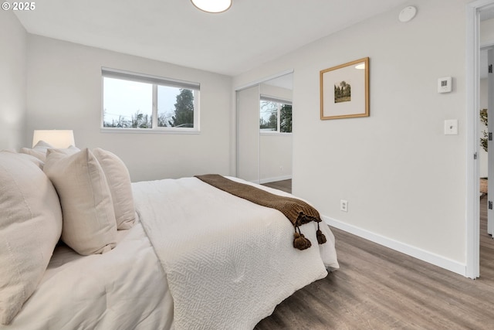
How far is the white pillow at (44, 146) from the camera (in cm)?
137.3
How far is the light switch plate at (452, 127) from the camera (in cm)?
192.8
